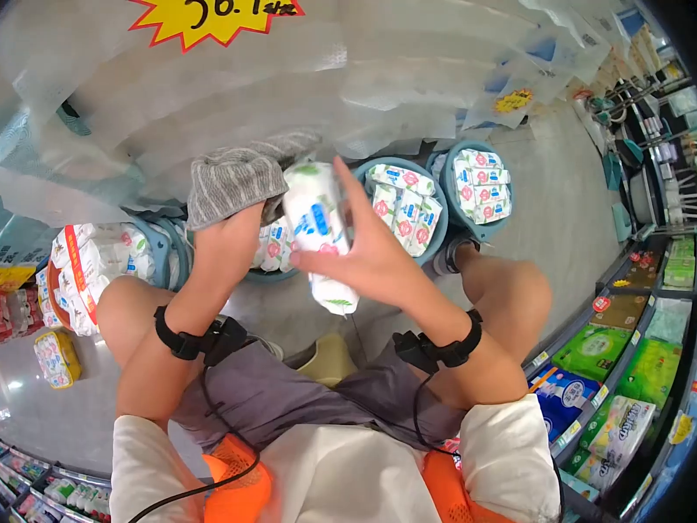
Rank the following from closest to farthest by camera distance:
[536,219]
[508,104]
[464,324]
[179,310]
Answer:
1. [179,310]
2. [464,324]
3. [508,104]
4. [536,219]

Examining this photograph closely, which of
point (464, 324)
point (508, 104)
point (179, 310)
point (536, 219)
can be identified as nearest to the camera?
point (179, 310)

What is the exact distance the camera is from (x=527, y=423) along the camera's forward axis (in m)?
0.227

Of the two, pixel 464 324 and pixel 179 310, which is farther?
pixel 464 324

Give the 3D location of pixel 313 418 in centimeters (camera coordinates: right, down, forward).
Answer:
(-4.9, 24.2, 35.9)

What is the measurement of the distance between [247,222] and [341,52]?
0.225 m

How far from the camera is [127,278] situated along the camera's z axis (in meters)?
0.301

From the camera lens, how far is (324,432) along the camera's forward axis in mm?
300

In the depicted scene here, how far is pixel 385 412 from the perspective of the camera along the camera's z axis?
1.352ft

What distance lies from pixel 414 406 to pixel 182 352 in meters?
0.363

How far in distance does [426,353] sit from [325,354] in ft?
1.328

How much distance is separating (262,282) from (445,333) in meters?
0.545

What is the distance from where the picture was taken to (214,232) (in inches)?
7.91

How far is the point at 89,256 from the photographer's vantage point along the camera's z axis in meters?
0.304

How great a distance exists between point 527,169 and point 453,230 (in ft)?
1.834

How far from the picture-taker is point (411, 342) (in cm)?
30.9

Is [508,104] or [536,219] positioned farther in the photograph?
[536,219]

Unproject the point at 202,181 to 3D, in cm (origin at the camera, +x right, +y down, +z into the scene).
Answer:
(-10.7, -6.0, 17.2)

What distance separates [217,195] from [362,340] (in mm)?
692

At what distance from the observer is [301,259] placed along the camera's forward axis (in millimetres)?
269

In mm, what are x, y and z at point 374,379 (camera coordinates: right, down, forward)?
(52, 218, 463)

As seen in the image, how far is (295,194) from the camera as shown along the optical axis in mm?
241
